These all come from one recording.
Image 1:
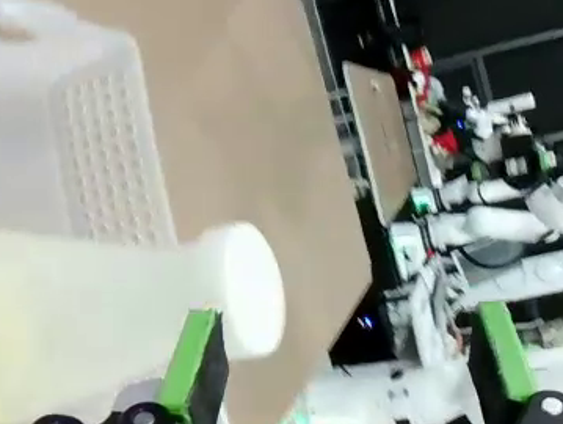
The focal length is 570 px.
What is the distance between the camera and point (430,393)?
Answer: approx. 93.5cm
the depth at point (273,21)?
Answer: approx. 89.7cm
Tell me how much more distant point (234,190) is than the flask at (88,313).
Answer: approx. 37.0cm
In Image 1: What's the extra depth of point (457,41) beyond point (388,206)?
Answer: approx. 234.4cm
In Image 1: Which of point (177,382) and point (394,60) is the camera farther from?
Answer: point (394,60)
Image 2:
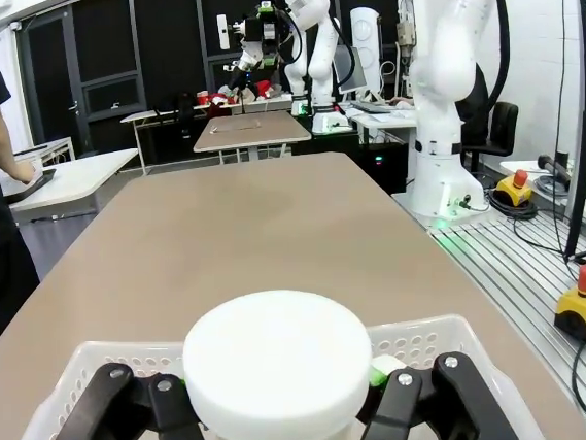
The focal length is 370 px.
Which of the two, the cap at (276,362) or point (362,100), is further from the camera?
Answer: point (362,100)
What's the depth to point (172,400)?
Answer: approx. 9.1cm
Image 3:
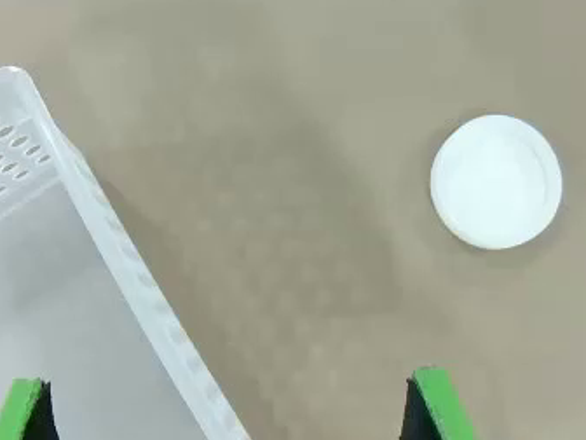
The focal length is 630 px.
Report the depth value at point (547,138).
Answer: approx. 26.2cm
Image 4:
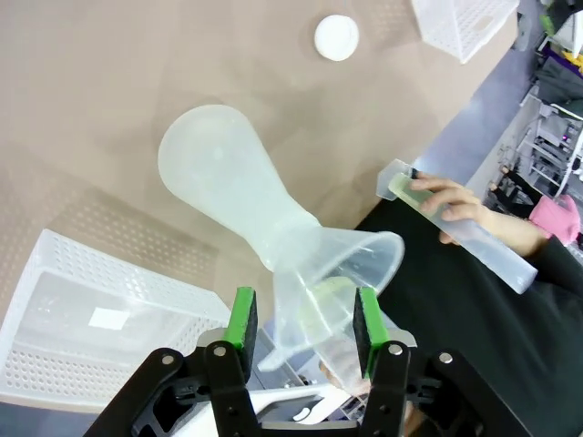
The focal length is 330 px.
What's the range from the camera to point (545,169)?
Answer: approx. 479.1cm
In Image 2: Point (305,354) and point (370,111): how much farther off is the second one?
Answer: approx. 213.8cm
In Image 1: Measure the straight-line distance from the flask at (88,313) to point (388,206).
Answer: approx. 188.1cm
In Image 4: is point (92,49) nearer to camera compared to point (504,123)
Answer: yes
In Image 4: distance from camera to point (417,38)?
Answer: approx. 39.9cm
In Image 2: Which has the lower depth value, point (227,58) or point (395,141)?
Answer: point (395,141)
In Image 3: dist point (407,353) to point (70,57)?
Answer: approx. 19.6cm
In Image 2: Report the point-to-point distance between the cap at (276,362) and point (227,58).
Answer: approx. 465.3cm
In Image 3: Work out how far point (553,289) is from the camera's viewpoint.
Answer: approx. 25.4cm
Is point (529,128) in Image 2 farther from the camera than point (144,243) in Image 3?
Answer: yes
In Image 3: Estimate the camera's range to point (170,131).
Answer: approx. 26.3cm
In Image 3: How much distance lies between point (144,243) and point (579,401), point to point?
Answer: approx. 20.0cm
